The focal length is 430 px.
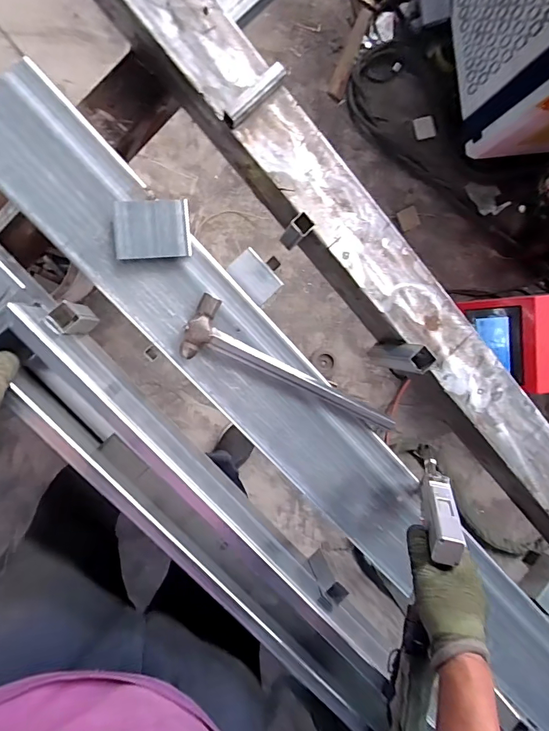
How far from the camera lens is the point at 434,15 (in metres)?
1.227

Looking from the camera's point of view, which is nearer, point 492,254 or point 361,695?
point 361,695

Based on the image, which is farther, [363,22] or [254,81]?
[363,22]

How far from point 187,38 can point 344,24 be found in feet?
3.257

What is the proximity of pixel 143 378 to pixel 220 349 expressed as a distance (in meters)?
0.751

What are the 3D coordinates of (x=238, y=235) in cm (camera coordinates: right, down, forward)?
(-10.9, -39.6, 130.0)

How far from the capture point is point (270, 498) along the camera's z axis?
1385 millimetres

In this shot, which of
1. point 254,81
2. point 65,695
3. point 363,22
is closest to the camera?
point 65,695

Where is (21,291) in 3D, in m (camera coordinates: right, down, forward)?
(-0.324, -0.094, 0.544)

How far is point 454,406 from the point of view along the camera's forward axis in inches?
26.18

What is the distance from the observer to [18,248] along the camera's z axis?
635 millimetres

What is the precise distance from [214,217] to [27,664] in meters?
1.142

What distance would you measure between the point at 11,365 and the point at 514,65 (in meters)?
1.284

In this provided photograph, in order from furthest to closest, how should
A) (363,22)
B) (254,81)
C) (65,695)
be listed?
(363,22), (254,81), (65,695)

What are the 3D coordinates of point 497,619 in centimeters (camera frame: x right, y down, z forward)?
(39.0, 44.5, 74.6)

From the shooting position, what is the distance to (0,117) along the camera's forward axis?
554mm

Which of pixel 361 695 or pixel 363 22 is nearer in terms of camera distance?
pixel 361 695

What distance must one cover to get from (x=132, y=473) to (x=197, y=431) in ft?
2.522

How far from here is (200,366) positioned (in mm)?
623

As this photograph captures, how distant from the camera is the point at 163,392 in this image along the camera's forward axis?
1.297 metres

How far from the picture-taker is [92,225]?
1.931 feet

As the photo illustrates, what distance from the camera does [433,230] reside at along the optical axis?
1.356 meters

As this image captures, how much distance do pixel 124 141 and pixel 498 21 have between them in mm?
1038
